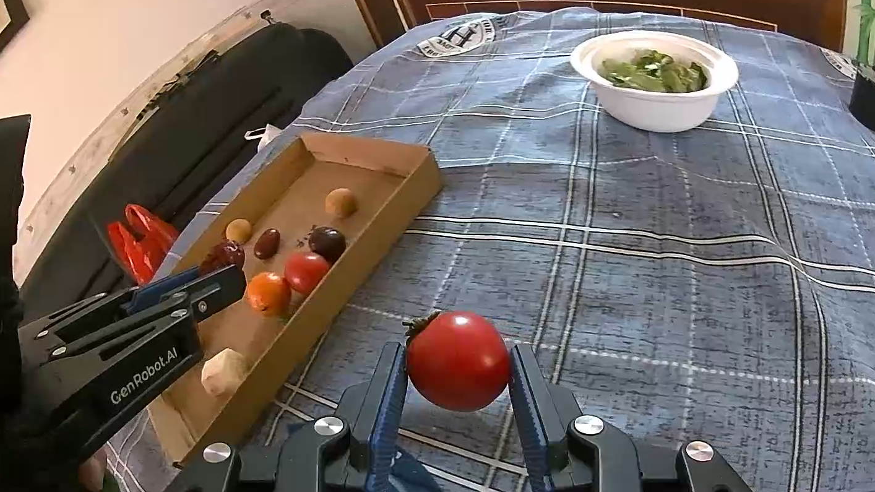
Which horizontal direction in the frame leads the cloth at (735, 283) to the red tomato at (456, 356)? Left
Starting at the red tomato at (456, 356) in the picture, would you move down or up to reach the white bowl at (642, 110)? Up
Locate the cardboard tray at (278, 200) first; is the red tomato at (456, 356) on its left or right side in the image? Right
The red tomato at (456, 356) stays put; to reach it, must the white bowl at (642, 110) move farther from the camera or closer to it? Closer
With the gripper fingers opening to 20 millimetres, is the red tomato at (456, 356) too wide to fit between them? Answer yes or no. Yes
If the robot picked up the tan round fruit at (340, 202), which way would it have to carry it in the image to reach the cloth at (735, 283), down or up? Down
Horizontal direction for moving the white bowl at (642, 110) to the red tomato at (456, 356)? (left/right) Left
